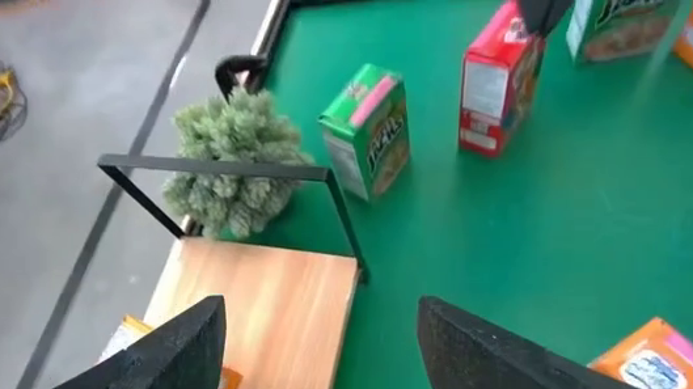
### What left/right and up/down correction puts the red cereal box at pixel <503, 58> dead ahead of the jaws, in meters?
0.163 to the right, 0.077 up

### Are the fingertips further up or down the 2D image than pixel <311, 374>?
up

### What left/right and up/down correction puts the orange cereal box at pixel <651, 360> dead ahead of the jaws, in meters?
0.179 to the right, 0.077 down

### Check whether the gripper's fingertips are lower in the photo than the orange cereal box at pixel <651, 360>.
no

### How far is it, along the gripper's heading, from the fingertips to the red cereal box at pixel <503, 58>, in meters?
0.268

